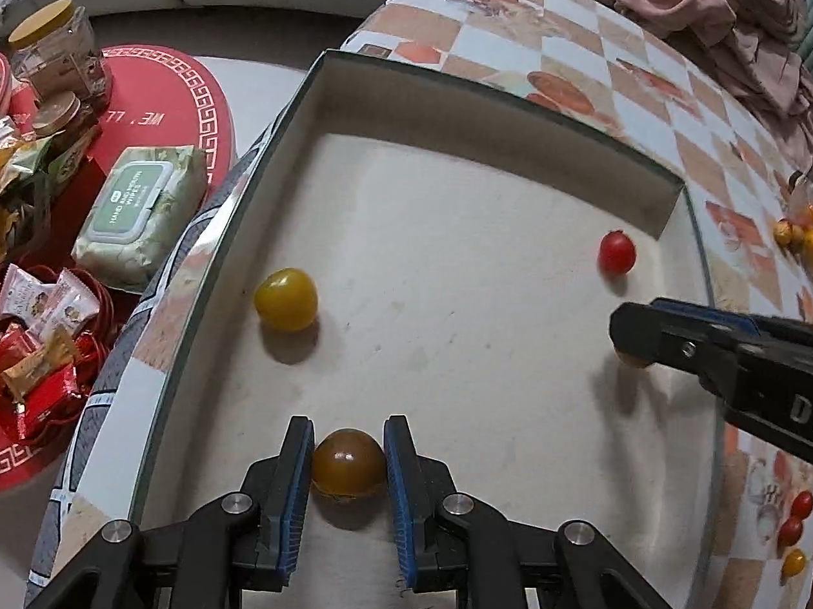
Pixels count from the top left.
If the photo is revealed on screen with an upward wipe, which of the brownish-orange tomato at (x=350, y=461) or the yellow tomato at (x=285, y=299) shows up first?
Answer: the brownish-orange tomato
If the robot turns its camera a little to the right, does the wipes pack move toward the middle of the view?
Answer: no
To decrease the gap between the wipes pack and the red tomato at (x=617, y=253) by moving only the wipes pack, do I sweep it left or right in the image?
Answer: right
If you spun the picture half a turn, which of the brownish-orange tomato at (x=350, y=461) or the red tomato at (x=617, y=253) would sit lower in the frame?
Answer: the red tomato
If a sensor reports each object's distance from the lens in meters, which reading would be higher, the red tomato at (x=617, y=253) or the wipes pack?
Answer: the wipes pack
